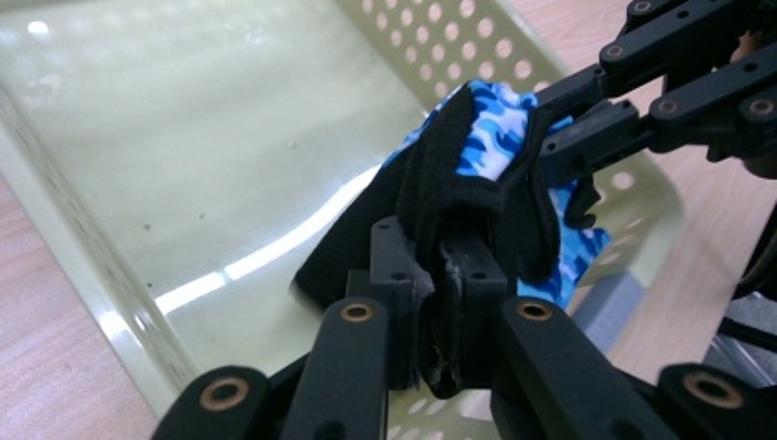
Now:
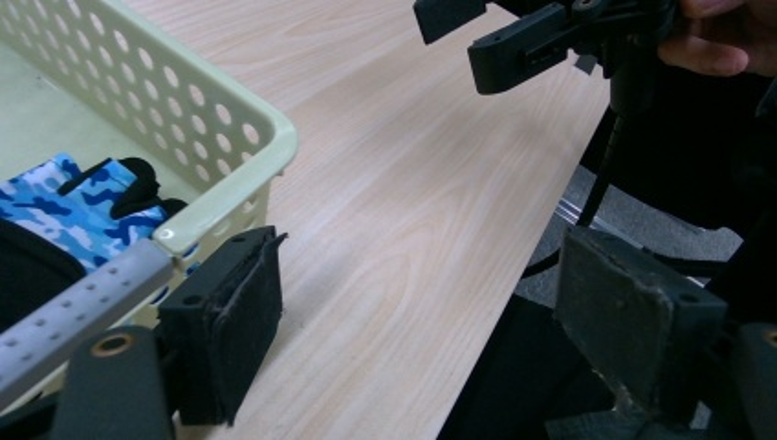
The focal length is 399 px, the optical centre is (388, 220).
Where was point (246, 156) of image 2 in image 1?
hidden
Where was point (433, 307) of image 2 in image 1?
[652, 337]
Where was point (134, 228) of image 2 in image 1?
hidden
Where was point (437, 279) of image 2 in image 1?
[654, 314]
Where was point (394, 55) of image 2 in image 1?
hidden
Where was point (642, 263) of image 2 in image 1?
on the gripper
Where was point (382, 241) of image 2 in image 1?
hidden
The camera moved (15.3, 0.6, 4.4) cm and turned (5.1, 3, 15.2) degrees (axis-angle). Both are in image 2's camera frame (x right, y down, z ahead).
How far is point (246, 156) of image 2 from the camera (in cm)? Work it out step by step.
In image 1: hidden, so can't triangulate
Depth by eye: about 17.3 cm
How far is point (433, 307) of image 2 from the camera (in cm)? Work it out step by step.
In image 1: (652, 337)
Lens distortion: small
With the camera's turn undone = (652, 337) rotated by (-5.1, -3, -15.2) degrees = (654, 301)
Shift in x = 654 - 433 = 221 px
Pixels from centre = 654 - 388 = 266 px
Depth = (focal length * move right - pixels from centre * move ahead) / shift = (399 * 15.3 - 266 * 4.4) / 221 = (6104.7 - 1170.4) / 221 = 4934.3 / 221 = 22.3 cm
